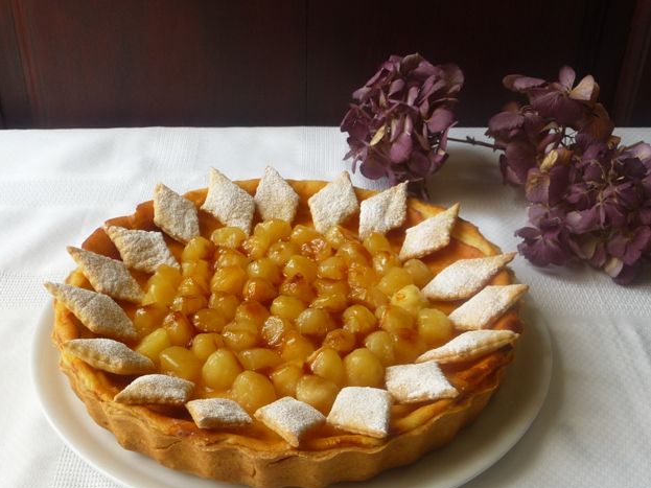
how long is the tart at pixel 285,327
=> 25.8 cm.
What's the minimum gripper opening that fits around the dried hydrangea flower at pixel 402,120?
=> 8.9 cm.
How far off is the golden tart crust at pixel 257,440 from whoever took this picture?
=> 56.2 cm.
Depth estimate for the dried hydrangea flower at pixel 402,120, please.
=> 77.8 cm.
